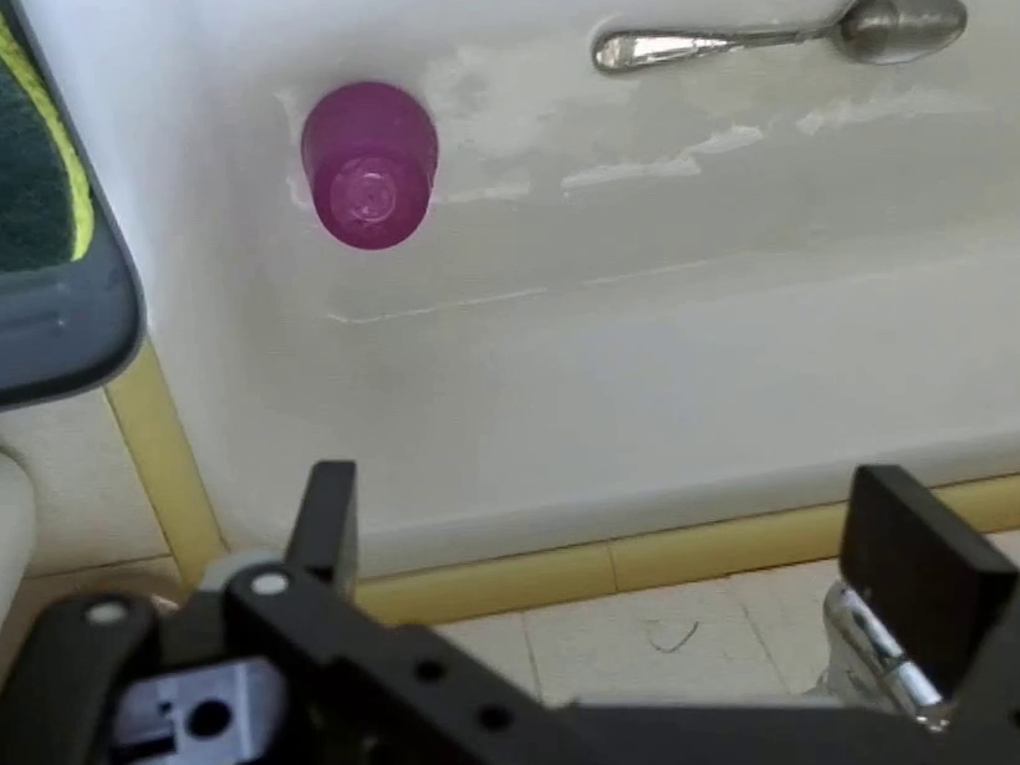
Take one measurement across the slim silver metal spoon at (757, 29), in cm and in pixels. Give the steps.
True size: about 18.9 cm
Edges: (605, 35), (967, 22)
Size in the image = sqrt((967 - 605)^2 + (35 - 22)^2) = 362 px
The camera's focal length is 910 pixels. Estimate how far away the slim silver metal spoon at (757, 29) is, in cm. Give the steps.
Depth = focal length * true size / size in the image = 910 * 18.9 / 362 = 47.5 cm
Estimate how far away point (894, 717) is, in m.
0.095
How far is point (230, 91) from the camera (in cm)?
48.4
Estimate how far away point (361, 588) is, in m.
0.482
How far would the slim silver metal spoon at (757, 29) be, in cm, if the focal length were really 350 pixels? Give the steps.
Depth = focal length * true size / size in the image = 350 * 18.9 / 362 = 18.3 cm
